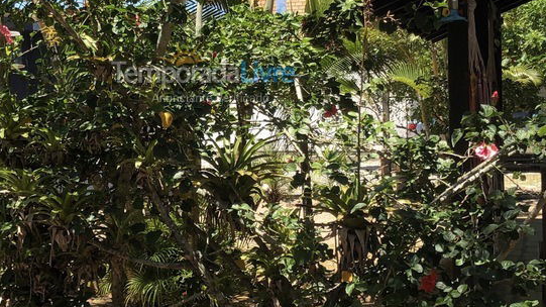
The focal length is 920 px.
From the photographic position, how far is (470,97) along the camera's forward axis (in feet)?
23.1

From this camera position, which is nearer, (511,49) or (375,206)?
(375,206)

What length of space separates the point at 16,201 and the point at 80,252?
57 centimetres

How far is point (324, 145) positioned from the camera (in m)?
4.65

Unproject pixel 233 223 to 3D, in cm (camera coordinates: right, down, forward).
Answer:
(-21, 37, 481)

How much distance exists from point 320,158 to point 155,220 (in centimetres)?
147

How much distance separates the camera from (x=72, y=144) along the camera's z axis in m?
5.08

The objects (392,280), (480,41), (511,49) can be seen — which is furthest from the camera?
(511,49)

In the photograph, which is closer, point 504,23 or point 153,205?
point 153,205

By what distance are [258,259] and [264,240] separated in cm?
10

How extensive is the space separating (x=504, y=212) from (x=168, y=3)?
76.0 inches

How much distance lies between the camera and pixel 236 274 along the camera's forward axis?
4.91 metres

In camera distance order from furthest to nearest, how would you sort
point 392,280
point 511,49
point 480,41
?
point 511,49 > point 480,41 > point 392,280

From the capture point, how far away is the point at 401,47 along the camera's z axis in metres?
16.5

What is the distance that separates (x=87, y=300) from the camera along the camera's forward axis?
18.4 ft

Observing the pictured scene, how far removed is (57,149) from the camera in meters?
5.12

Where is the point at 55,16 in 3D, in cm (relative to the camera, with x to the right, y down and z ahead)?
(-111, -70, 458)

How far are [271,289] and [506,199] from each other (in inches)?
52.2

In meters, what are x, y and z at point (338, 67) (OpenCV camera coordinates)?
(0.48, -0.64, 6.86)

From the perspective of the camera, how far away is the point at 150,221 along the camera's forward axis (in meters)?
5.74

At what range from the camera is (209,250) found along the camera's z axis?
506 cm

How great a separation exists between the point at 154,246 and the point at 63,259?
2.74 ft
